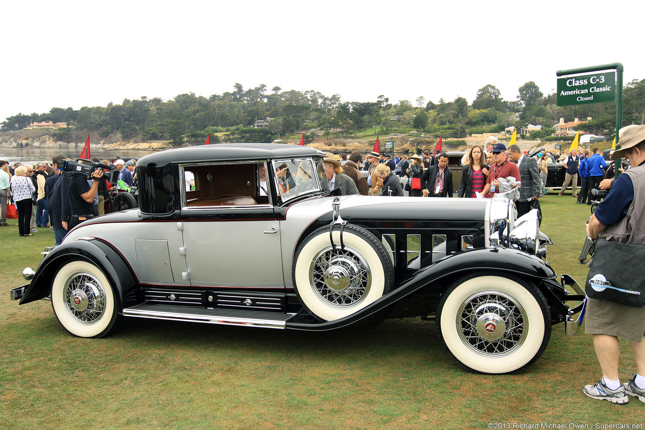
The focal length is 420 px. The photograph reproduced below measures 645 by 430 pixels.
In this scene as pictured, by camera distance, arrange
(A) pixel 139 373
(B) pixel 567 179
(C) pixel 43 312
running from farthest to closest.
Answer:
(B) pixel 567 179 → (C) pixel 43 312 → (A) pixel 139 373

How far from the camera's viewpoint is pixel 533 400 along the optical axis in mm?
2902

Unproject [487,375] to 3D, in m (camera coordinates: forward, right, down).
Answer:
(3.32, 1.29, 1.26)

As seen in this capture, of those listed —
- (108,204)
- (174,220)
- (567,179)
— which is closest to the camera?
(174,220)

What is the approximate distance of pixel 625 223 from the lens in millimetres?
2744

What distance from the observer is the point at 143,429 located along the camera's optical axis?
107 inches

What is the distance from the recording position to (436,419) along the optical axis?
2738 millimetres

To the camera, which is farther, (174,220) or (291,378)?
(174,220)

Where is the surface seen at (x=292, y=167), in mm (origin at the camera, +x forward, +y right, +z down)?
(4387, -316, -491)

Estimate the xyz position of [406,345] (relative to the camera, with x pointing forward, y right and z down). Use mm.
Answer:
(4000, 793, 1239)

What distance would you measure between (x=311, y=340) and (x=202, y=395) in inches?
52.5

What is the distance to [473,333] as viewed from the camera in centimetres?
336

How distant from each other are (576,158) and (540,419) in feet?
54.4

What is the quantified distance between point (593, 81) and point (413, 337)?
4.59 m

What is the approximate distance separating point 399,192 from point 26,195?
9.01 m

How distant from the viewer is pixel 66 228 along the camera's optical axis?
261 inches

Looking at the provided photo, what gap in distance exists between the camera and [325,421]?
2.77 metres

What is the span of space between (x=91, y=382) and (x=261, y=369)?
135cm

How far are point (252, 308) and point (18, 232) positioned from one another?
10.4m

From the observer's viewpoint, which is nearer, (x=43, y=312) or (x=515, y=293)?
(x=515, y=293)

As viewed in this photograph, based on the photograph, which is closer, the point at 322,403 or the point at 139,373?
the point at 322,403

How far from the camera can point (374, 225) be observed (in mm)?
3871

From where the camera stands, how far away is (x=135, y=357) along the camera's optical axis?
3.90m
